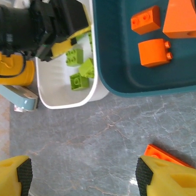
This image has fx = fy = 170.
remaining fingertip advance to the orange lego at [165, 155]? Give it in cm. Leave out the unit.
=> 10
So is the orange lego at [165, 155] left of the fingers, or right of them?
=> right
